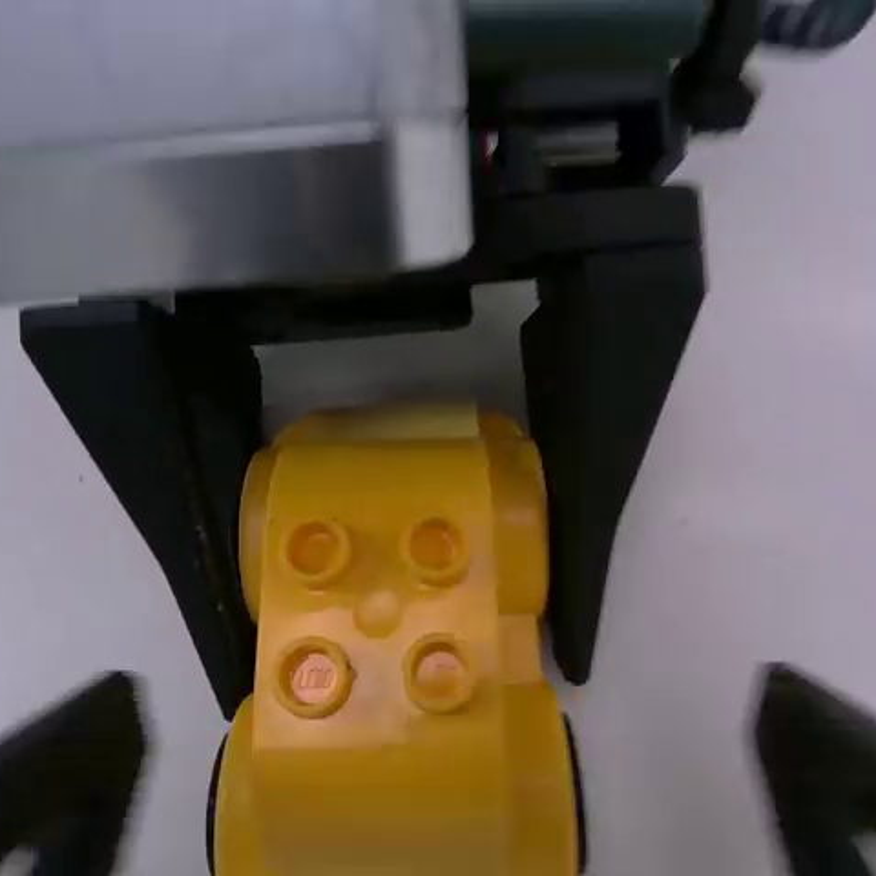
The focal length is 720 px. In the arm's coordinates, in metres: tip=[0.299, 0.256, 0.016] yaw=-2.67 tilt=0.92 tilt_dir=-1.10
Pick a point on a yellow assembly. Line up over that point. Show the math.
Yellow assembly: pixel (376, 614)
Going straight down, the gripper lands at: (447, 709)
Error right in the picture ≈ -0.010 m
Error up in the picture ≈ 0.013 m
Picture right, in the arm's axes = (cos(yaw), sin(yaw)) = (cos(-2.67), sin(-2.67)) = (-0.891, -0.454)
Picture up, in the arm's axes = (-sin(yaw), cos(yaw)) = (0.454, -0.891)
Move = error right × picture right + error up × picture up = -0.010 × (-0.891, -0.454) + 0.013 × (0.454, -0.891) = (0.015, -0.007) m
Target = tip + move = (0.299, 0.256) + (0.015, -0.007) = (0.314, 0.249) m
Length of the move = √(0.015² + (-0.007)²) = 0.017 m
Already lined up (within 0.02 m)? 0.017 < 0.02, so yes
